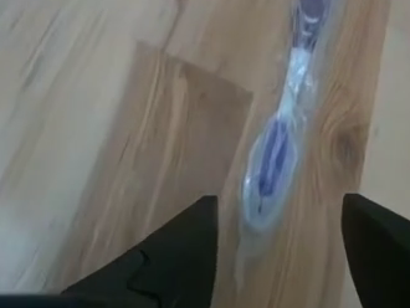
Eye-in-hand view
(1) Looking at this frame, how far are the fingertips from the wrapped purple toothbrush seen at <282, 124>?
Solution: 3.4 centimeters, roughly.
